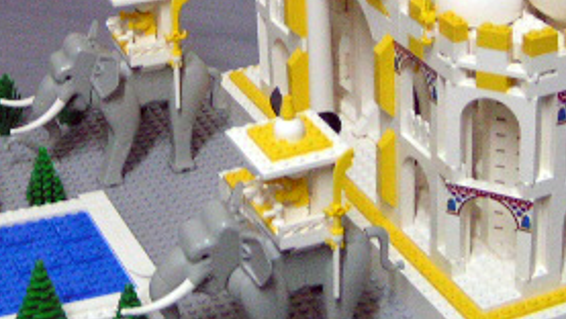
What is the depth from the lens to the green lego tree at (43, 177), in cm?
91.3
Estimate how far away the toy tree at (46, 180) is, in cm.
91.3
